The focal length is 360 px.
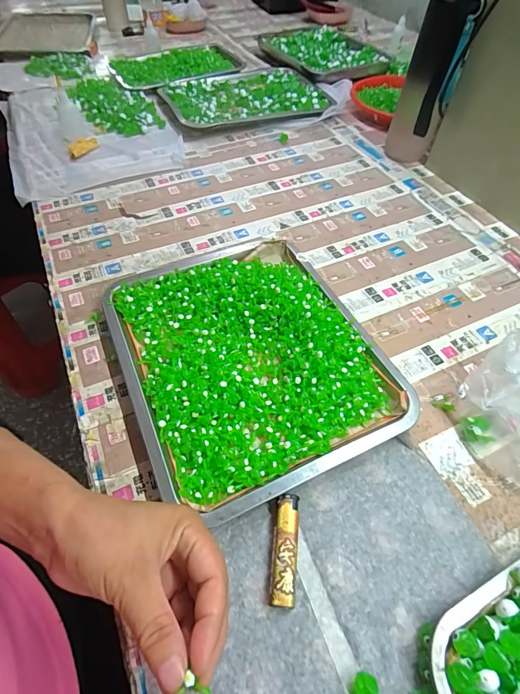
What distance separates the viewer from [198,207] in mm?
594

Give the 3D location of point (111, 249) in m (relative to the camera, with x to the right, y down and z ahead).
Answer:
(-0.214, -0.141, 0.526)

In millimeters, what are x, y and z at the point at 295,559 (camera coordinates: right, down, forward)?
(28, 168, 287)

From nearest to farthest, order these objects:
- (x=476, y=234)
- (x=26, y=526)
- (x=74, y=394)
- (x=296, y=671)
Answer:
(x=26, y=526) < (x=296, y=671) < (x=74, y=394) < (x=476, y=234)

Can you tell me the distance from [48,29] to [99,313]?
1523 millimetres

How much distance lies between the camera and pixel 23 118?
2.683 feet

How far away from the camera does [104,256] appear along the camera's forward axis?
51.4cm

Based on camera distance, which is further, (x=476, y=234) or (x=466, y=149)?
(x=466, y=149)

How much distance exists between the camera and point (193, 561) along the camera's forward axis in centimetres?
22.5

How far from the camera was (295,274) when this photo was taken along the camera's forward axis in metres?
0.46

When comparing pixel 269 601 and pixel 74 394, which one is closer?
pixel 269 601

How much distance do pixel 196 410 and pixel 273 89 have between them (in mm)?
831

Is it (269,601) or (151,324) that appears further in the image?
(151,324)

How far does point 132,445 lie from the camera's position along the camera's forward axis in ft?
1.14

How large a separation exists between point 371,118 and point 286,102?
7.40 inches

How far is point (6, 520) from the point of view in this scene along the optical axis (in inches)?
9.39

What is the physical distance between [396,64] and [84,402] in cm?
108.9

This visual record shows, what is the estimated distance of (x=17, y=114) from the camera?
82.7cm

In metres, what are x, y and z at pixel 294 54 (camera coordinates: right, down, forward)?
(0.091, -0.764, 0.950)

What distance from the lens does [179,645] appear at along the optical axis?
19.5 cm

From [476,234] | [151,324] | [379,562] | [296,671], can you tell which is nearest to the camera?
[296,671]

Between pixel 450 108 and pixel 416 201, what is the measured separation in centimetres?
15.9

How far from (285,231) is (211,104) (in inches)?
18.77
